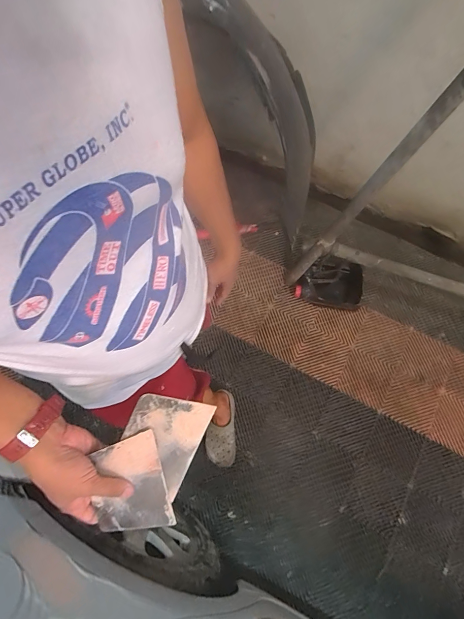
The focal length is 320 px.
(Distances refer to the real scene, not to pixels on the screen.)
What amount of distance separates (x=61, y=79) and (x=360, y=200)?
3.270ft

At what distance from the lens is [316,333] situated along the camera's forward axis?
1.444m

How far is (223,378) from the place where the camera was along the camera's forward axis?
4.578ft

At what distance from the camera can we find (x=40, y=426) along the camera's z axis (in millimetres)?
371

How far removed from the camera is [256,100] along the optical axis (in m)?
1.516

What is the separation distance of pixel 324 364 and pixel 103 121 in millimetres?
1343

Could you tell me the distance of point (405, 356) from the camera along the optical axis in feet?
4.602

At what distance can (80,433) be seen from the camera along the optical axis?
0.418m

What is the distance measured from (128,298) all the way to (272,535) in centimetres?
124.8

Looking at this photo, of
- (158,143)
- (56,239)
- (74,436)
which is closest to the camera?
(56,239)

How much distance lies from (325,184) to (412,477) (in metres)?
1.389

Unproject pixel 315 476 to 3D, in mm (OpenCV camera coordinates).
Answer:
(329, 660, 1275)

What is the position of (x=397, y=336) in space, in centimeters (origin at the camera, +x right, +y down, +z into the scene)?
(73.4, 12.0, 143.3)

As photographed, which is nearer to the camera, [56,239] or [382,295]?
[56,239]

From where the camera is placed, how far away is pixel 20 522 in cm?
62.9

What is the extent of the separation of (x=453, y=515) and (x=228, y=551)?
0.852 metres

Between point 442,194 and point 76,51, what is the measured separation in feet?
5.516

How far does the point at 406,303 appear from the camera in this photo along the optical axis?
1.469 m

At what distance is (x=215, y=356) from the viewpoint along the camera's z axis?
1.407m

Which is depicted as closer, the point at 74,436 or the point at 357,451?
the point at 74,436

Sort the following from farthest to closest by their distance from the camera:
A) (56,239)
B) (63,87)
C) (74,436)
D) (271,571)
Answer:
(271,571), (74,436), (56,239), (63,87)

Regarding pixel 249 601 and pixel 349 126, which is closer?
pixel 249 601

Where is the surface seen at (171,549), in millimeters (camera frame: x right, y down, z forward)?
(-169, 667, 902)
